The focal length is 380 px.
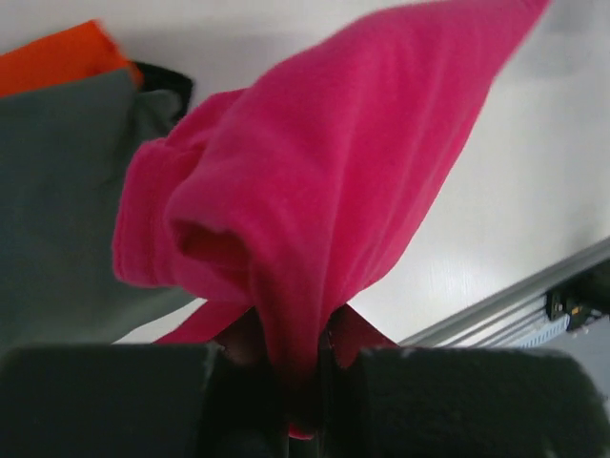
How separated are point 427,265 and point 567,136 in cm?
30.0

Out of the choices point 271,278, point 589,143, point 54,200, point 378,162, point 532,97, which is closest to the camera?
point 271,278

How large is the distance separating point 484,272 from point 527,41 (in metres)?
0.322

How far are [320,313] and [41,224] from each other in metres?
0.260

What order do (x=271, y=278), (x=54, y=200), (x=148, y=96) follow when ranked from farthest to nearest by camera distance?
(x=148, y=96)
(x=54, y=200)
(x=271, y=278)

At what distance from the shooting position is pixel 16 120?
0.257 m

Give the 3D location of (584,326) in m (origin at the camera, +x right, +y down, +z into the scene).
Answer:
(0.559, 0.170, 0.711)

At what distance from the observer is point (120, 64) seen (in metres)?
0.283

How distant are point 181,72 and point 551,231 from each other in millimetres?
604

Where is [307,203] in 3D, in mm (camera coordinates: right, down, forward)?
(2, -9, 93)

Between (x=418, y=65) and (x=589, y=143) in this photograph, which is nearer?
(x=418, y=65)

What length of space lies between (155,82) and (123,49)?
0.132 ft

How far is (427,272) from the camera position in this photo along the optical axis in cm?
52.2

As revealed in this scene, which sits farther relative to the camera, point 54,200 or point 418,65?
point 54,200

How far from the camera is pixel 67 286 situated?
279 mm

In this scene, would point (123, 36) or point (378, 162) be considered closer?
point (378, 162)

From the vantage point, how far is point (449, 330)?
1.893ft

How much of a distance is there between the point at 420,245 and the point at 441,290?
0.091m

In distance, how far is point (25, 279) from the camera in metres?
0.269

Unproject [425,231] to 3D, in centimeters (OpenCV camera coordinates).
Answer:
(17.0, -1.0, 49.7)

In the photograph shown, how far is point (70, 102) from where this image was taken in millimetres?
268

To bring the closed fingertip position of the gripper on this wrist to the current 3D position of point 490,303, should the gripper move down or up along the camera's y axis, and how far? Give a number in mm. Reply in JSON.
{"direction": "down", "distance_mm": 89}

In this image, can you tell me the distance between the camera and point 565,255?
642mm

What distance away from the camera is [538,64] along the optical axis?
1.585ft

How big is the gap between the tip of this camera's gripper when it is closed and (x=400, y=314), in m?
0.415

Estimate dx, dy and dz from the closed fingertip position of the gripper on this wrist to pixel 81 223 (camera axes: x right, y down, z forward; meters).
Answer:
(-0.161, -0.029, 0.132)

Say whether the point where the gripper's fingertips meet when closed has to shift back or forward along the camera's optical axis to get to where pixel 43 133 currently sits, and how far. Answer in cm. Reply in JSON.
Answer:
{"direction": "forward", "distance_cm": 11.3}
